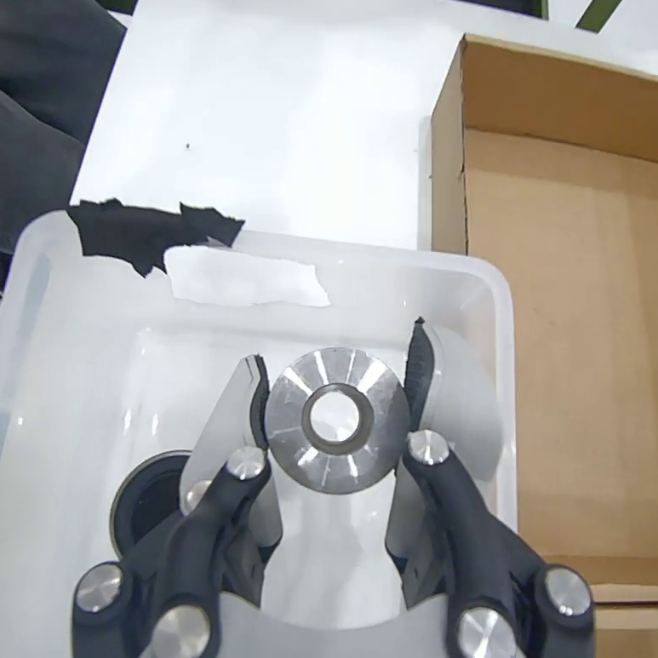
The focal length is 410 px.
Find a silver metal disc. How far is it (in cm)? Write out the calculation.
Pixel: (345, 450)
Edge pixels: (337, 347), (337, 494)
Size in the image = 494 - 347 = 147 px
Real size ≈ 3.9 cm
Depth = focal length × real size / size in the image = 410 × 3.9 / 147 = 10.9 cm
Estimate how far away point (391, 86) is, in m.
0.321
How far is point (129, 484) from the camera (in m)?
0.160
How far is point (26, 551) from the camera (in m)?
0.197
